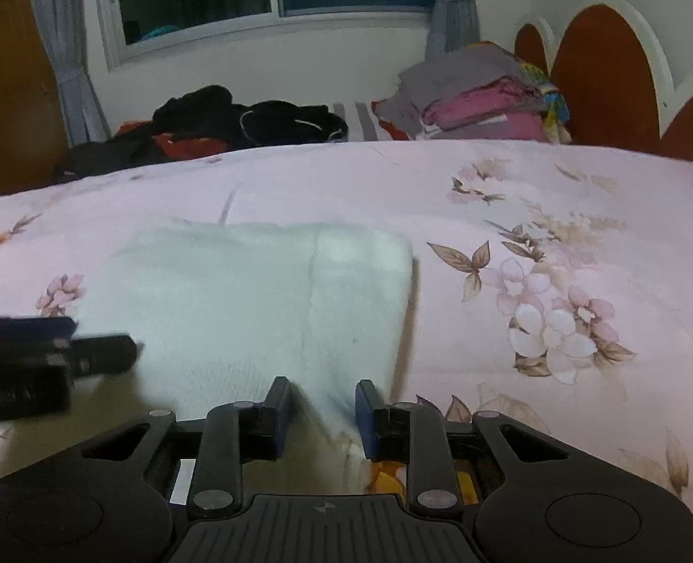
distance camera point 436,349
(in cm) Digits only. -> 21.6
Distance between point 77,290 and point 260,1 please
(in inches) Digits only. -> 71.1
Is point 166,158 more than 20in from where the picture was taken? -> Yes
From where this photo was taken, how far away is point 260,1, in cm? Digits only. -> 143.5
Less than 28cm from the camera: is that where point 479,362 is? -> Yes
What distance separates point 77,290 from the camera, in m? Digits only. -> 0.259
